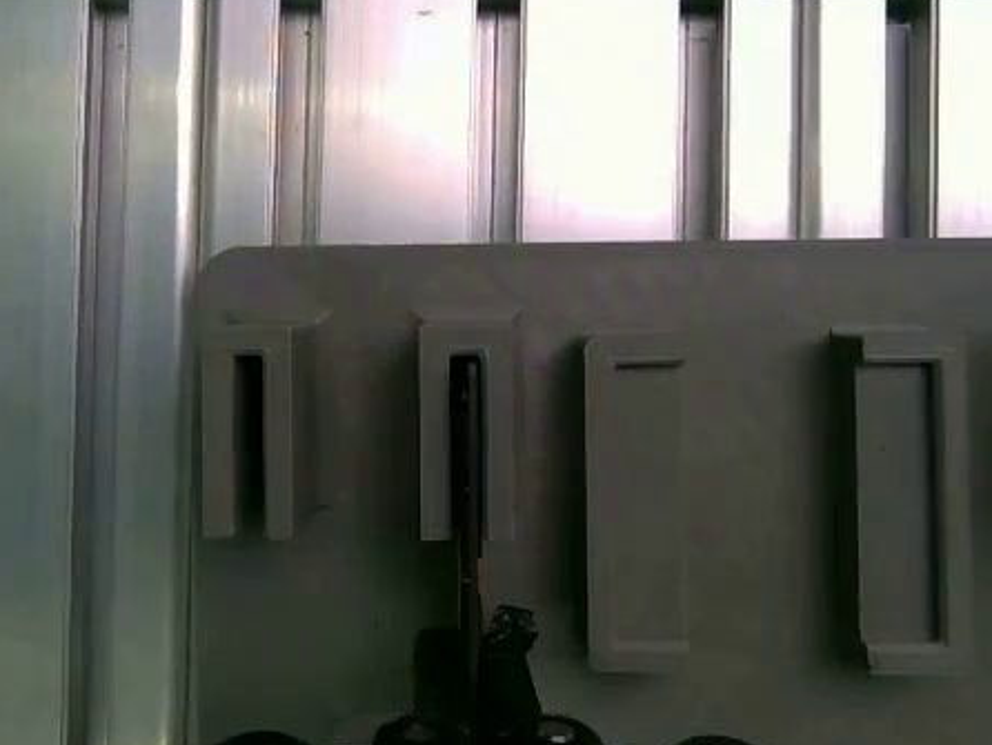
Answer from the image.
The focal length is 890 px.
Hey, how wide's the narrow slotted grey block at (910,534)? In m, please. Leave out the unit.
0.019
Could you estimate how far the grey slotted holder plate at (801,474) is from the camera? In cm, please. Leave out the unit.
16.5
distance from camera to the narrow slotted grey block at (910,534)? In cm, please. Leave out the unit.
15.5
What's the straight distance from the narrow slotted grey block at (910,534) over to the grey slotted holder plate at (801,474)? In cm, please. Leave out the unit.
2.0
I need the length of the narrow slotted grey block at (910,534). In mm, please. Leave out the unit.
60
